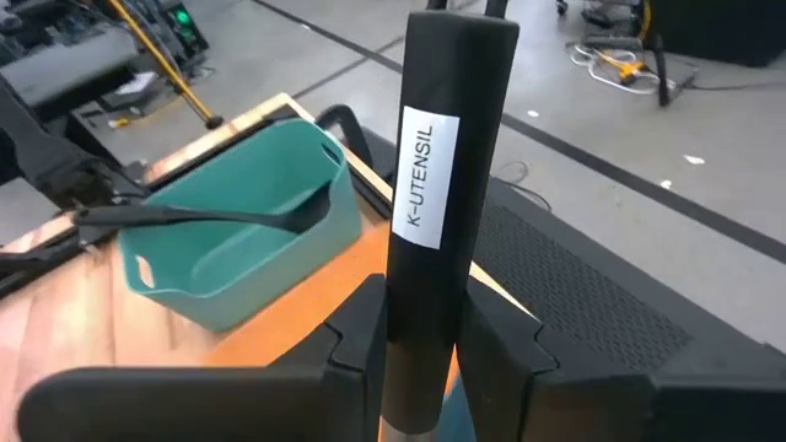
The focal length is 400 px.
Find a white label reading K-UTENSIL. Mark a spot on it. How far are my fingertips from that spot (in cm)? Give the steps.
Where the fingertips would meet: pixel (427, 291), depth: about 10.9 cm
White label reading K-UTENSIL: pixel (430, 129), depth: about 7.7 cm
Ahead = object depth - fingertip depth = 7.7 - 10.9 = -3.2 cm
Right of the fingertips: about -0.3 cm
Down from the fingertips: about -3.7 cm
Total distance = sqrt(ahead^2 + right^2 + down^2) = sqrt((-3.2)^2 + (-0.3)^2 + (-3.7)^2) = 4.9 cm
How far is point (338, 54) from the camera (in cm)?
320.7
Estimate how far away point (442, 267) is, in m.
0.09
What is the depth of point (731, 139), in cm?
153.4
